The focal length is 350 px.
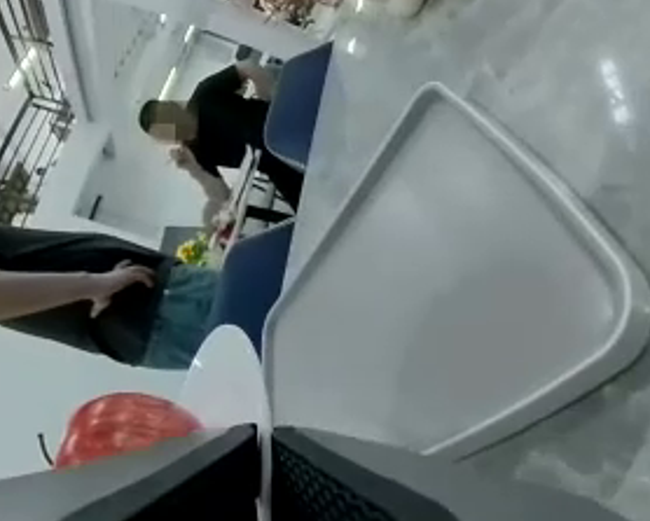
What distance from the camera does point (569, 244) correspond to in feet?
0.561

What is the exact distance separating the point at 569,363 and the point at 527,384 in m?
0.026

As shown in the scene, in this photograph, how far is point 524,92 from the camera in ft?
0.779

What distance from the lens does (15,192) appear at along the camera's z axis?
11.280 feet

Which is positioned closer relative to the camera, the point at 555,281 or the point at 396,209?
the point at 555,281

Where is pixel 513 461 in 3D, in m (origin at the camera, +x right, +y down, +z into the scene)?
(0.106, 0.108, 0.172)

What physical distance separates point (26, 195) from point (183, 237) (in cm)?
400.0

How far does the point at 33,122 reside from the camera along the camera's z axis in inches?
142.97

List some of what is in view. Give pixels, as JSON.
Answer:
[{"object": "apple", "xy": [129, 426]}]

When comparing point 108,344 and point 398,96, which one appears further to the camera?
point 108,344

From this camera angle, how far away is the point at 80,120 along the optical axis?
3843 mm

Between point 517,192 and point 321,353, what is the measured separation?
0.250 metres

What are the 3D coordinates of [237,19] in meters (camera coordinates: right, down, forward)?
(-0.650, -1.966, 2.466)

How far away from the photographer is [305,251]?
0.533 m

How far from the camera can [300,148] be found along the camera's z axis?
0.686m

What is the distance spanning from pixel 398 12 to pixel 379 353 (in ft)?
1.390

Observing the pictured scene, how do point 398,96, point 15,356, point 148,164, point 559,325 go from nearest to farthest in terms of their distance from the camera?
point 559,325, point 398,96, point 15,356, point 148,164

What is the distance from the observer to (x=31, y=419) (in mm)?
2032
